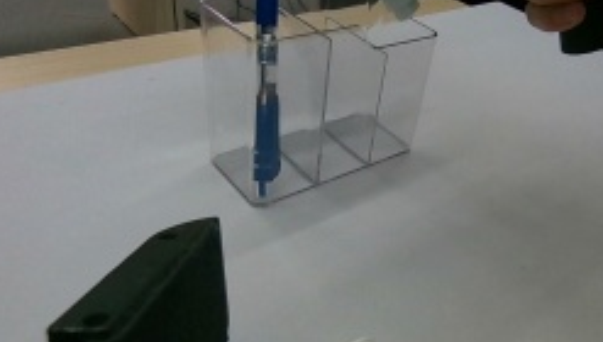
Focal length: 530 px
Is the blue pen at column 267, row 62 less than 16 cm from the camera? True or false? False.
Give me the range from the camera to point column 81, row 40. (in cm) 202.9 cm.
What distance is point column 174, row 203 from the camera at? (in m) 0.310 m.
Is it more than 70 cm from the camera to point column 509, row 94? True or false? False.
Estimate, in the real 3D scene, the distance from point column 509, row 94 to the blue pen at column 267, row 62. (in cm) 27.9 cm.
